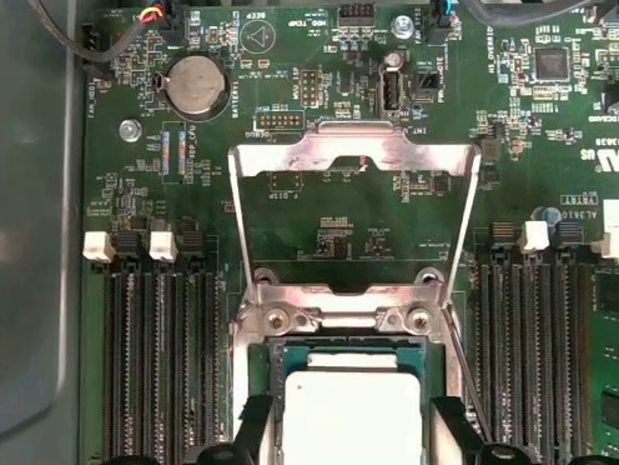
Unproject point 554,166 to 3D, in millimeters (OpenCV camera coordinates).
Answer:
(84, -22, 166)

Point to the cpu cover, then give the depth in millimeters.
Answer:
(351, 146), 128 millimeters

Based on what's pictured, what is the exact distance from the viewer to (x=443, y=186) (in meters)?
0.167

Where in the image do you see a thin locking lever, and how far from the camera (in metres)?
(459,354), 0.163 metres

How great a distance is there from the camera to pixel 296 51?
0.171m

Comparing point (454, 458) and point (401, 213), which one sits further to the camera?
point (401, 213)

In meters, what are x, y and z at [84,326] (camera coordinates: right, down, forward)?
(-0.076, 0.032, 0.168)

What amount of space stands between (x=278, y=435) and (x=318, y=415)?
0.014m

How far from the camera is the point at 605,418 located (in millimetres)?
148

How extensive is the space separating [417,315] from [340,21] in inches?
4.06

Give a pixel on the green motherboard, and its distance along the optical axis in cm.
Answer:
[338, 230], 16.8 cm

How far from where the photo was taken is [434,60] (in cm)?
16.9

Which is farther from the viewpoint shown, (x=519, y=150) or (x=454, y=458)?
(x=519, y=150)

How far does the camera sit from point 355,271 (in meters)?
0.167

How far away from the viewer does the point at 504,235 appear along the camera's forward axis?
0.167 meters

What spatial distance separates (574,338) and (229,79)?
0.475 ft

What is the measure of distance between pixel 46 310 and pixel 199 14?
4.37 inches

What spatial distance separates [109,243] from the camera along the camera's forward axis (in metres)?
0.156

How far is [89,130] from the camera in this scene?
0.173m
